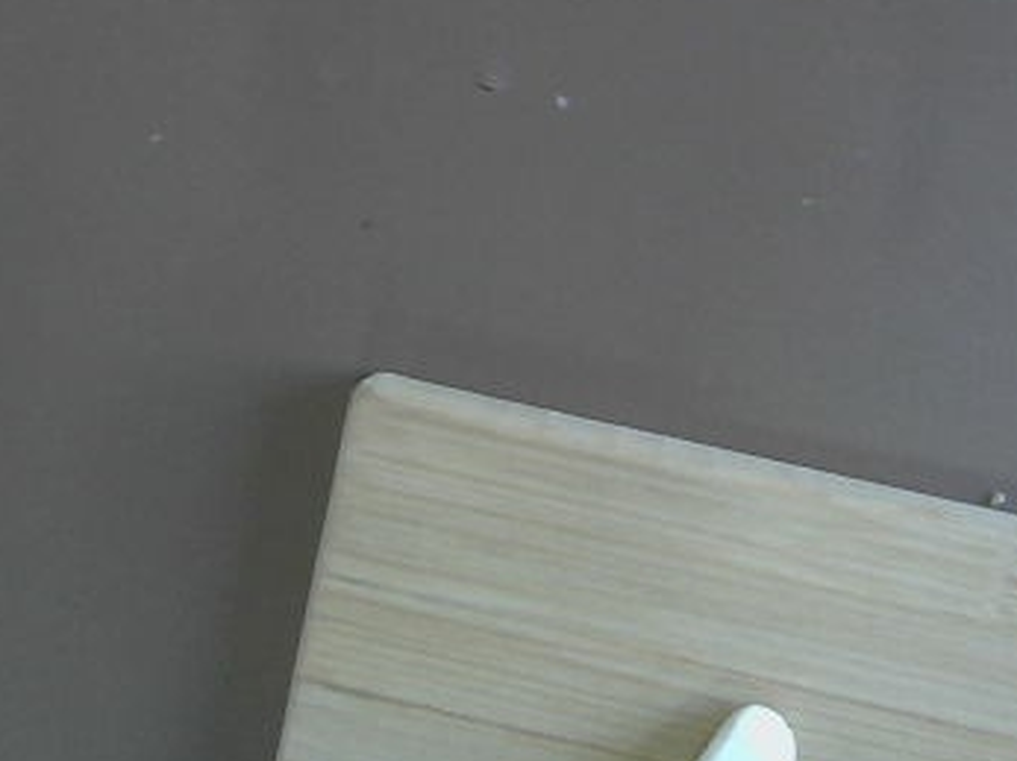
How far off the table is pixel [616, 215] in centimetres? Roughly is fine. 0 cm.
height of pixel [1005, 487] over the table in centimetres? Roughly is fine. 0 cm.
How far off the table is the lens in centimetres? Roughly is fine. 28 cm.
